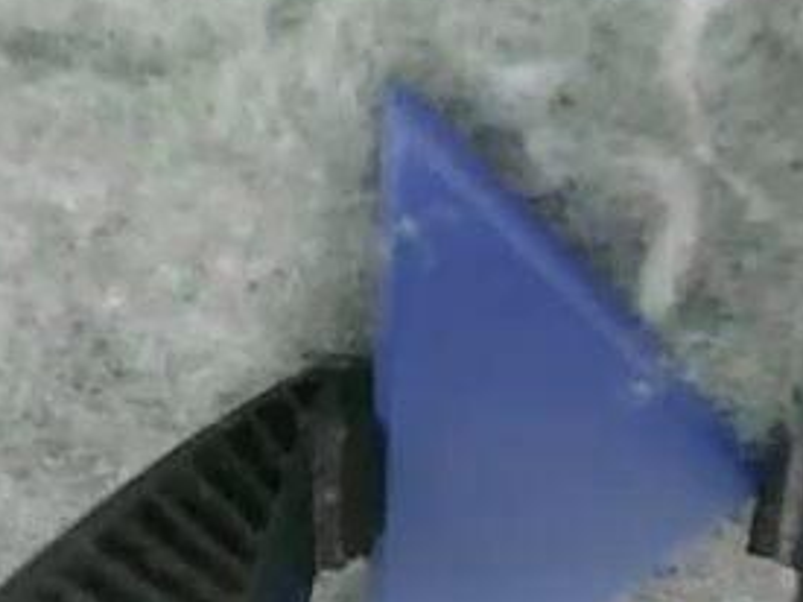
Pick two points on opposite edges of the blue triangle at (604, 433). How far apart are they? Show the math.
Real size: about 3.0 cm
Endpoints: (386, 428), (734, 437)
Size in the image = sqrt((734 - 386)^2 + (437 - 428)^2) = 348 px
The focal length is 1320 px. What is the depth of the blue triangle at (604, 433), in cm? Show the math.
Depth = focal length * real size / size in the image = 1320 * 3.0 / 348 = 11.4 cm
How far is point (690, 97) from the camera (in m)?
0.108
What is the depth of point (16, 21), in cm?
10.6
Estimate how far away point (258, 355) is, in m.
0.116
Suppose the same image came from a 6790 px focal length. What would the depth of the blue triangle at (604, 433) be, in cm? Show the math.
Depth = focal length * real size / size in the image = 6790 * 3.0 / 348 = 58.5 cm
